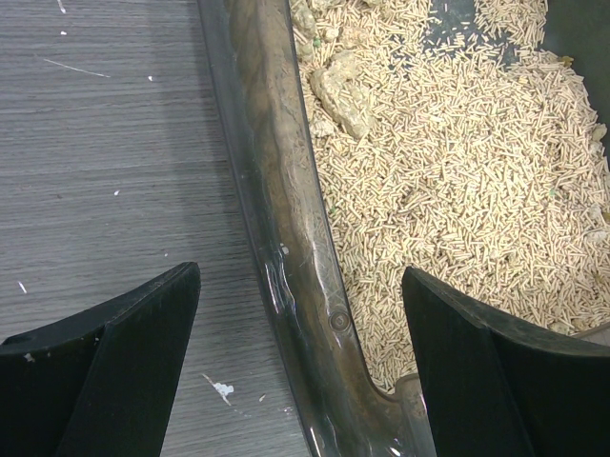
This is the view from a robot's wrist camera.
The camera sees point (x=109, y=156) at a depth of 0.21 m.
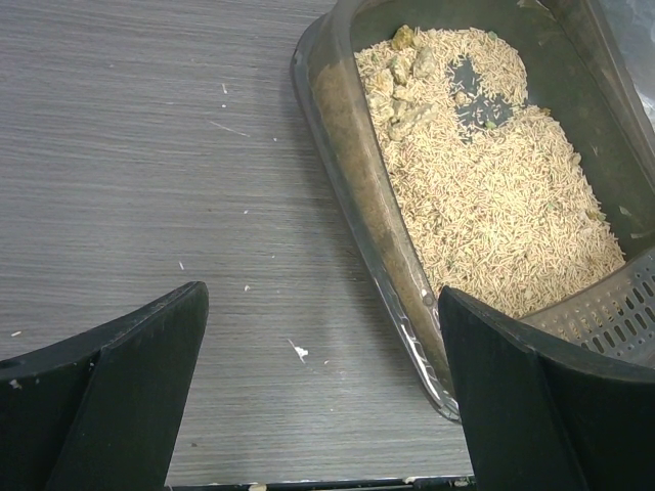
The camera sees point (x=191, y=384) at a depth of 0.31 m.
